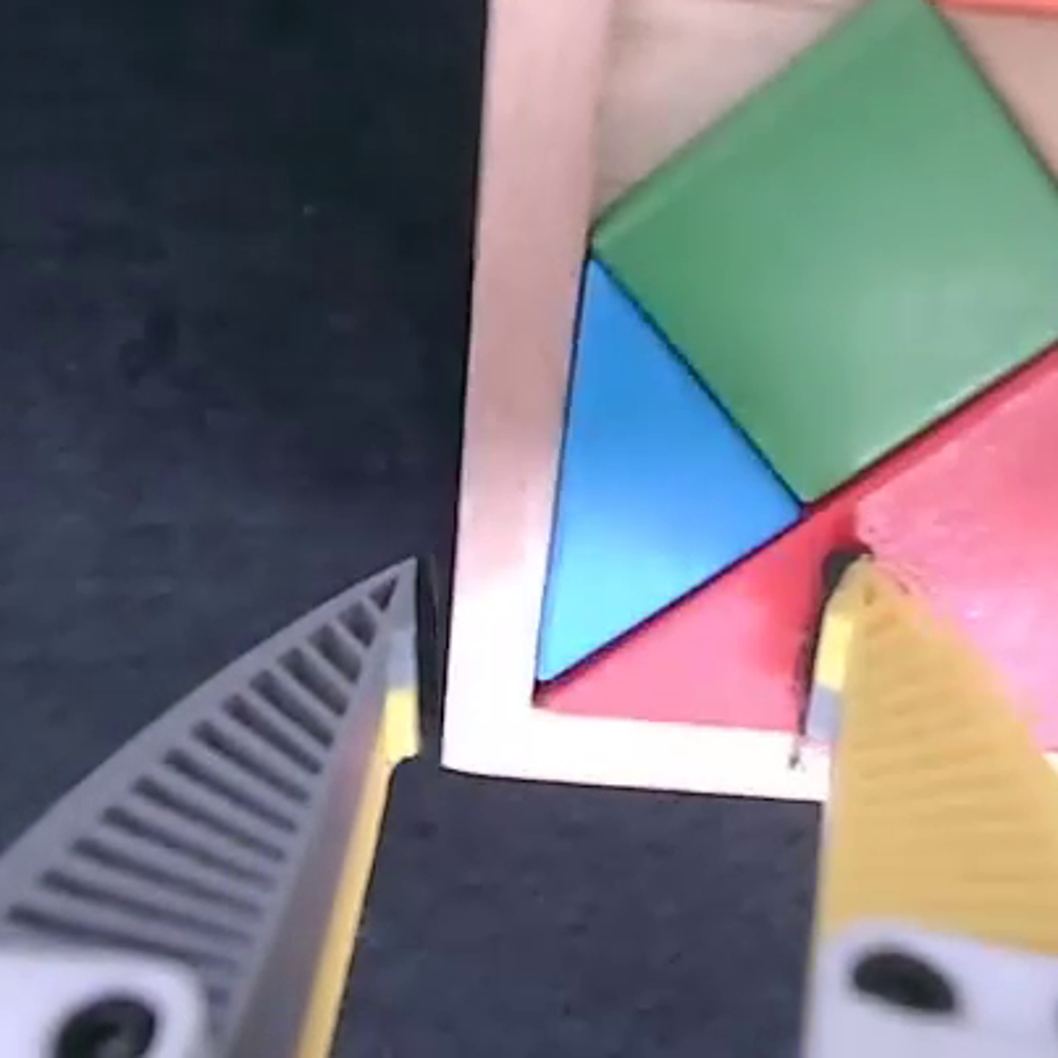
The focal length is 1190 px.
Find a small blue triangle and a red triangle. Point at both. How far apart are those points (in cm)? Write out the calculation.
Small blue triangle: pixel (655, 481), depth: about 11.8 cm
Red triangle: pixel (1051, 615), depth: about 12.2 cm
Difference across the image: about 4.3 cm
Depth difference = 12.2 - 11.8 = 0.4 cm
Total distance = sqrt(difference across the image^2 + depth difference^2) = sqrt(4.3^2 + 0.4^2) = 4.3 cm
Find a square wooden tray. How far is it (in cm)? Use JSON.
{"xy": [539, 324], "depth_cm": 11.1}
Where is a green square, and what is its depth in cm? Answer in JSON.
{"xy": [857, 245], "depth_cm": 10.7}
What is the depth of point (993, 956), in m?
0.07
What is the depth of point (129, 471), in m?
0.12
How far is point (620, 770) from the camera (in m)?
0.13
